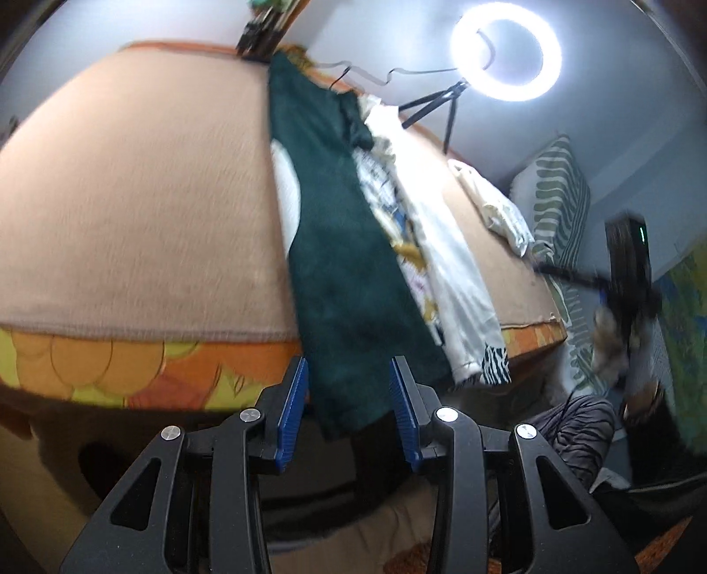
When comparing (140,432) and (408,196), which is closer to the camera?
(140,432)

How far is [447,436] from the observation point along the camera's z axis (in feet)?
0.224

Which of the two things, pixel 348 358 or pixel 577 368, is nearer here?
pixel 348 358

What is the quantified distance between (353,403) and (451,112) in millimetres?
643

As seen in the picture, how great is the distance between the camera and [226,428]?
0.068 metres

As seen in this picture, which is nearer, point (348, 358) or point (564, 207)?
point (348, 358)

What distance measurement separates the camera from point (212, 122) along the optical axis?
0.205m

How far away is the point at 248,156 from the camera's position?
0.207m

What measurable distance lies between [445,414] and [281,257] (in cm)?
14.4

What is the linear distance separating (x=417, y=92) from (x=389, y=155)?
40.1cm

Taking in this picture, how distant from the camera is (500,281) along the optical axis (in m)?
0.382

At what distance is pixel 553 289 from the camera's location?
67.5 cm

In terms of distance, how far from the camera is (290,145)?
0.236m

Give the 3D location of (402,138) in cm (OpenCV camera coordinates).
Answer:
(9.7, -28.8, 43.2)

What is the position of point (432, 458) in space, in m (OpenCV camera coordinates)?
(0.023, 0.045, 0.063)

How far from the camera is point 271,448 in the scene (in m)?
0.066

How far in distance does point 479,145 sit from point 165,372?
0.951 meters

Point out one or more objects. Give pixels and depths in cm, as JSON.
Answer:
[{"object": "black tripod", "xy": [458, 90], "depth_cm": 44.2}, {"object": "long dark green fleece garment", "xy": [340, 247], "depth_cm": 20.5}, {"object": "tan fuzzy blanket", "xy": [133, 199], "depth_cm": 13.0}]
